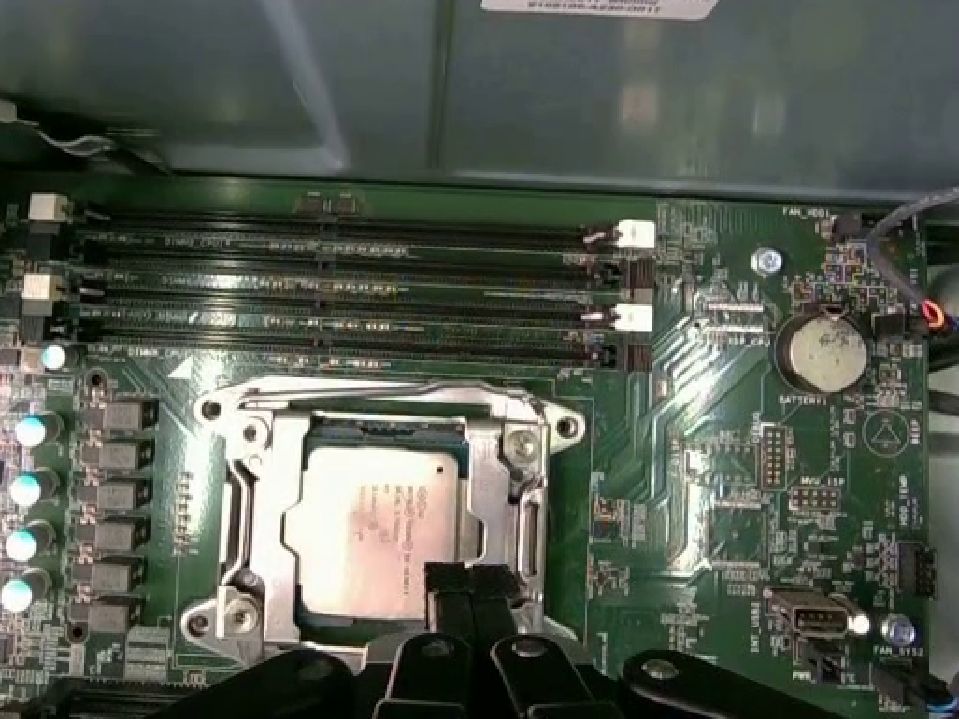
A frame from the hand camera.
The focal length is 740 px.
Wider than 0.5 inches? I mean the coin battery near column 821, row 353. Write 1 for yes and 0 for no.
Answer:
1
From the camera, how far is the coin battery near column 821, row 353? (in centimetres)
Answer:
Roughly 19.0 centimetres from the viewpoint.
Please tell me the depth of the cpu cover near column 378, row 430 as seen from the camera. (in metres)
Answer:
Maybe 0.193 metres.
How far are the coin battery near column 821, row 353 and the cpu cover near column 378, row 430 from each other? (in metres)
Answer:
~0.117 metres
